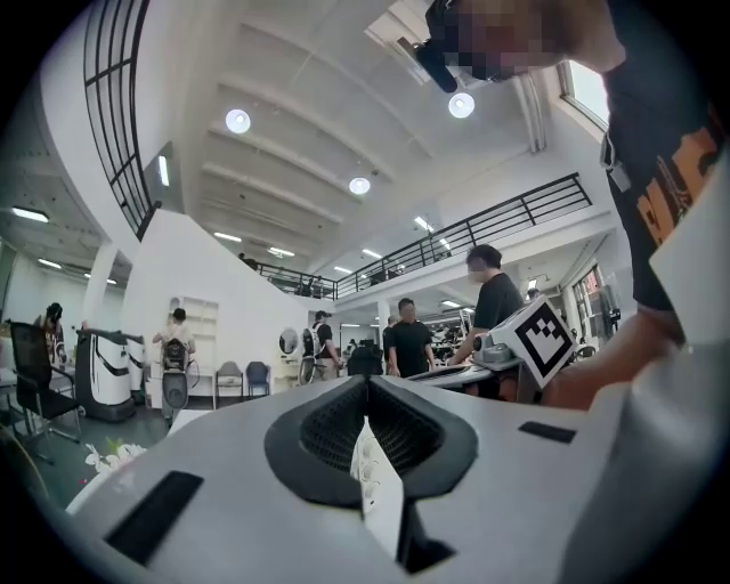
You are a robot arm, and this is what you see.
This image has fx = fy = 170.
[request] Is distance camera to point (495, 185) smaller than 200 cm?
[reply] no
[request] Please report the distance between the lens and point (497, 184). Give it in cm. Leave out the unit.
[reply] 303.1
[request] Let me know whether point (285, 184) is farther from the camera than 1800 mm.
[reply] yes
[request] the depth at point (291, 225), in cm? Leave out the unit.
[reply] 520.2
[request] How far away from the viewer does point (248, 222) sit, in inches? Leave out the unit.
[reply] 190.6
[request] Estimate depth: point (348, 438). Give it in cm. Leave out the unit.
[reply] 8.3
